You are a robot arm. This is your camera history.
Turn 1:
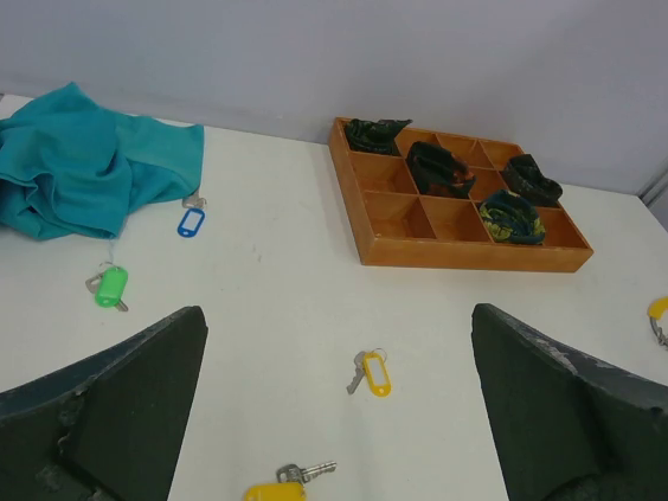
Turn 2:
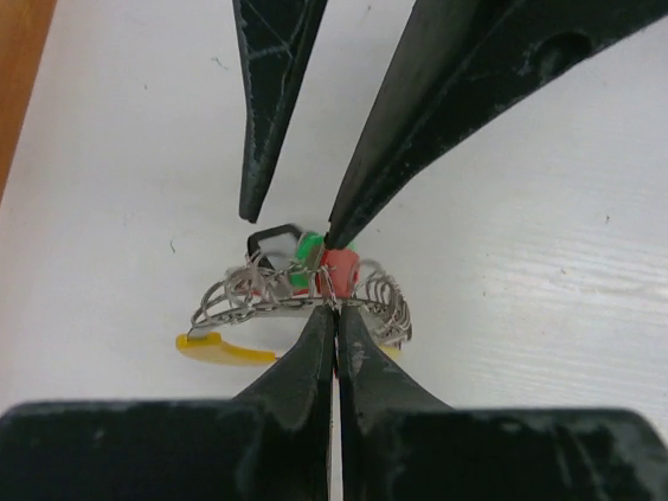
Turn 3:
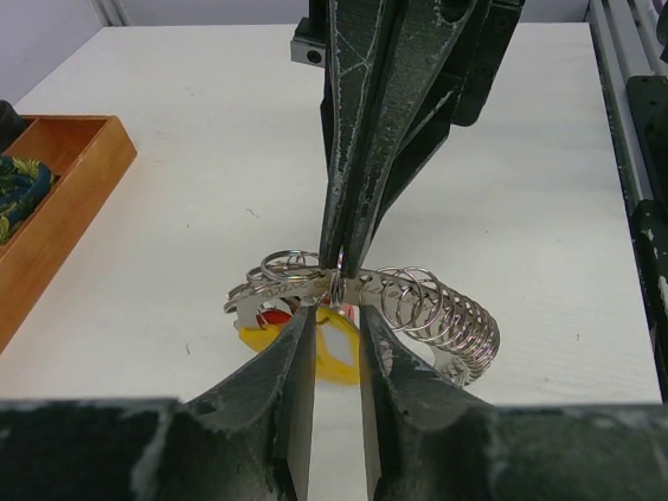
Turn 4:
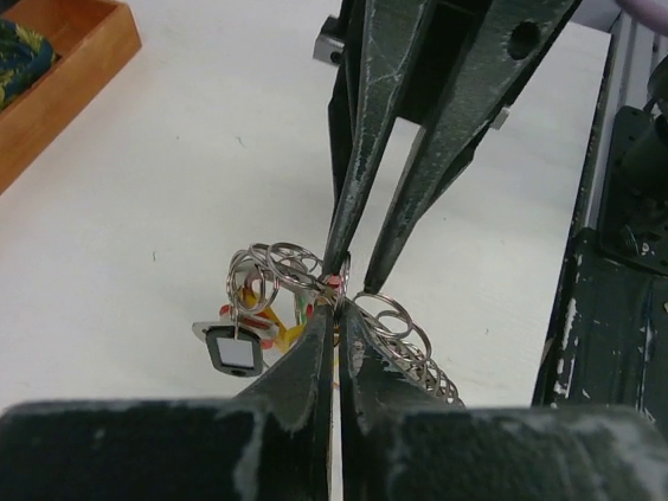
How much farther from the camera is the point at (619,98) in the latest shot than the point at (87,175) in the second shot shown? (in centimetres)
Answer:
17
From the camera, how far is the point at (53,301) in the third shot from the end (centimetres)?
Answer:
31
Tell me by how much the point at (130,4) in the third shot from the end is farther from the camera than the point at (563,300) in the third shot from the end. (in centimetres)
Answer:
11
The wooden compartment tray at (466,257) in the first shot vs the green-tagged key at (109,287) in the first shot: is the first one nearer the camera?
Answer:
No.
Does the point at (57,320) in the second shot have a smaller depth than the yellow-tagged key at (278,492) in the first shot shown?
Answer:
Yes.
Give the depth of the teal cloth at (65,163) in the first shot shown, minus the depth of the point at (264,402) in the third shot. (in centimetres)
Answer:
40
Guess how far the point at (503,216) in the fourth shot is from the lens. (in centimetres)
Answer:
41
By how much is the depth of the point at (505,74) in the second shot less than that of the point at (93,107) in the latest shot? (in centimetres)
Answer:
37
